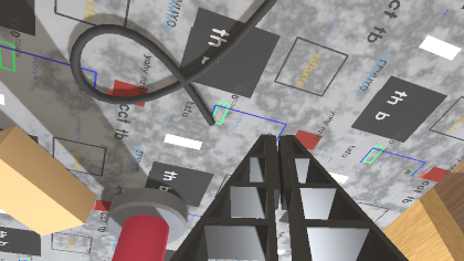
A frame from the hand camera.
the block at <22, 182> lateral offset from the jaws:
8in left
depth at the block at <22, 182>:
10in
